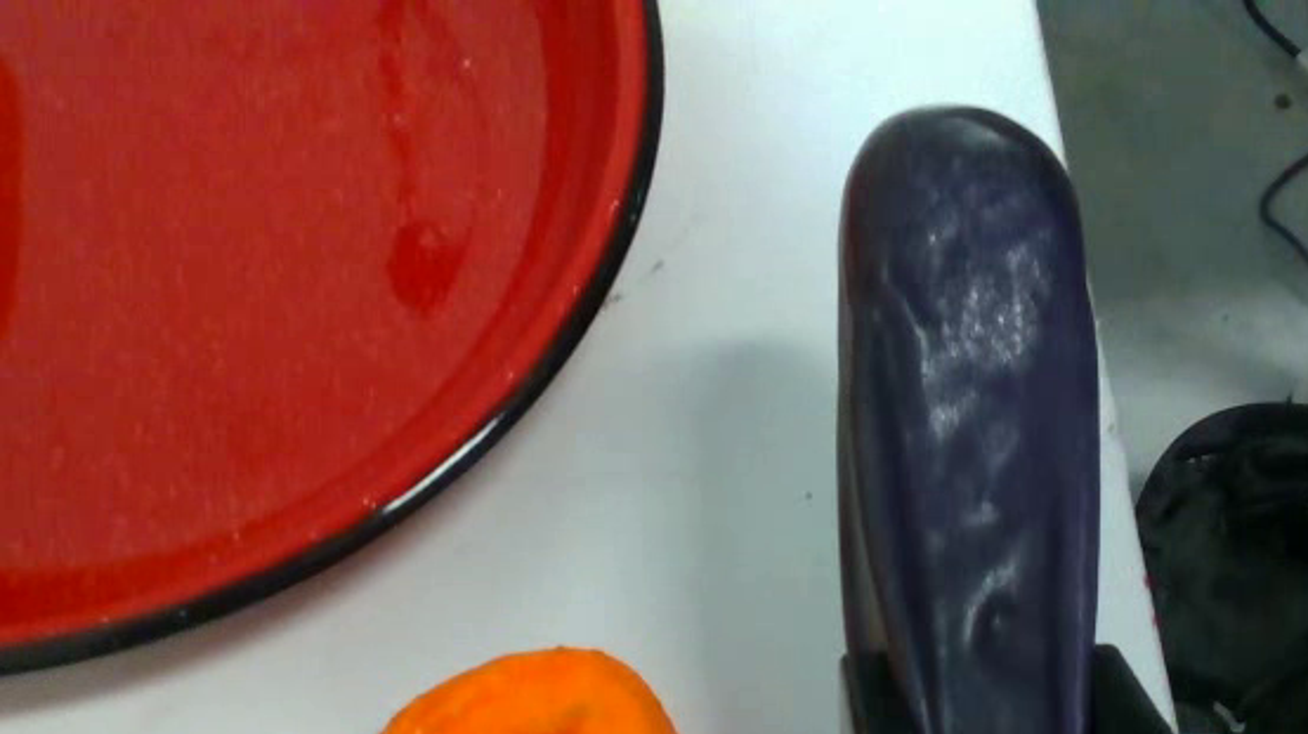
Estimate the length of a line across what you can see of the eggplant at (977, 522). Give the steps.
True size ≈ 3.4 cm
Opposite edges: (841, 522), (1096, 522)
Size in pixels = 1096 − 841 = 255 px
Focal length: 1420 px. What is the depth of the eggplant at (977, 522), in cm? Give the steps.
Depth = focal length × true size ÷ size in pixels = 1420 × 3.4 ÷ 255 = 18.9 cm
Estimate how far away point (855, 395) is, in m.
0.19
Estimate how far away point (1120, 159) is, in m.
1.03
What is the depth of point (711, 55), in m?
0.32
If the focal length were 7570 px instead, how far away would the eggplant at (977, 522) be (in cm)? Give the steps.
Depth = focal length × true size ÷ size in pixels = 7570 × 3.4 ÷ 255 = 100.9 cm
